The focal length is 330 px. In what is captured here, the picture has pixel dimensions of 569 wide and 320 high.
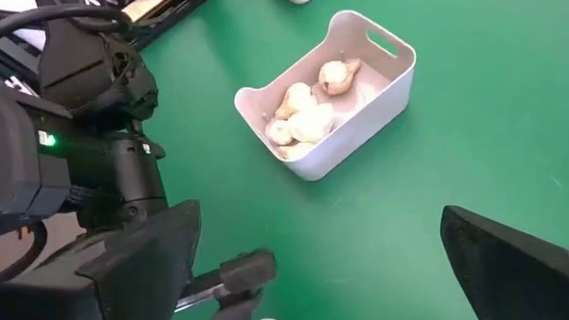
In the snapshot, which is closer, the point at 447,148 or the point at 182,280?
the point at 182,280

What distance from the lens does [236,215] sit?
44.2 cm

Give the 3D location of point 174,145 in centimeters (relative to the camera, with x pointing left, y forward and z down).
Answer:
(17.7, 53.9, -2.3)

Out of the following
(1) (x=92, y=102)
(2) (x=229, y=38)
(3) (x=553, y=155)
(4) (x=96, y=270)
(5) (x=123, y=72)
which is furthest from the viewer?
(2) (x=229, y=38)

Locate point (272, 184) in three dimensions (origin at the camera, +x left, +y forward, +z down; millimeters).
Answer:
(16, 444, 33)

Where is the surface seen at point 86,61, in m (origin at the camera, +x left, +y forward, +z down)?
(0.147, 0.248, -0.073)

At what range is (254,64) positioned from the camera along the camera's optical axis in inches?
21.88

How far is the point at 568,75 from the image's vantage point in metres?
0.37

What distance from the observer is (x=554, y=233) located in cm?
31.2

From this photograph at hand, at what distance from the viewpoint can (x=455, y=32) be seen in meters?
0.45

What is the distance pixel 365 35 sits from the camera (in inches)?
16.72

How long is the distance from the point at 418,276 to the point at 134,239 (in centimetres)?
33.0

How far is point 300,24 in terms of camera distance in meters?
0.56

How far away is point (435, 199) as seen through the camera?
0.36m

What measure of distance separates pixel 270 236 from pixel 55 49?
28.6 centimetres

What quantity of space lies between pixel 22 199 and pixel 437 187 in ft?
1.20

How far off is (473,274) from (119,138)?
23.4cm

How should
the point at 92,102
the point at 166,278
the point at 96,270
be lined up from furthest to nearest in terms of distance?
1. the point at 92,102
2. the point at 166,278
3. the point at 96,270

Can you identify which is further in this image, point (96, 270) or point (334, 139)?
point (334, 139)

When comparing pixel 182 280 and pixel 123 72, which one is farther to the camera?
pixel 123 72

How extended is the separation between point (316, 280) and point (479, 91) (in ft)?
0.99

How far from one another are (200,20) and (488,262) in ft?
2.27

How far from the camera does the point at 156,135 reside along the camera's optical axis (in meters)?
0.56
